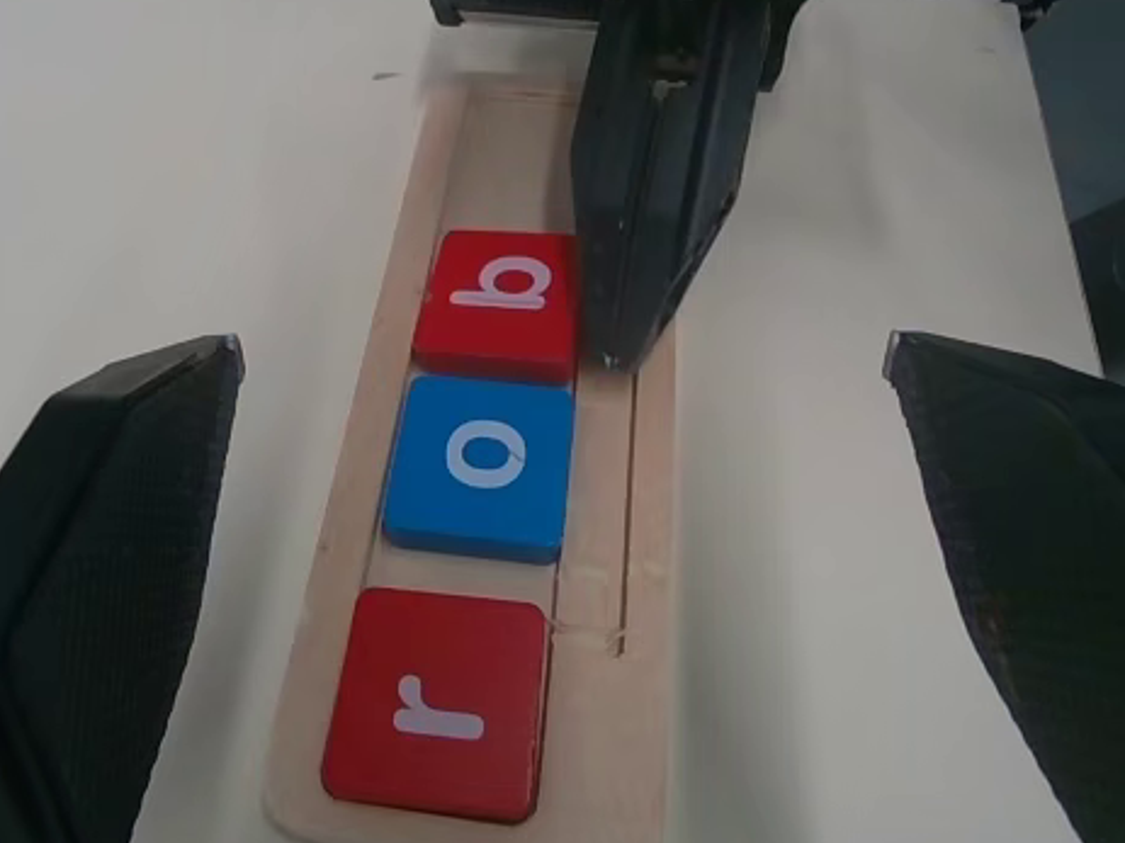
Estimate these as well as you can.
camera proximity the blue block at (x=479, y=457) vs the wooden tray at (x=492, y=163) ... The blue block
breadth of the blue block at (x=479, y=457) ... 3.0 cm
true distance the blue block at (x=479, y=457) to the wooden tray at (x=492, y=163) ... 7.3 cm
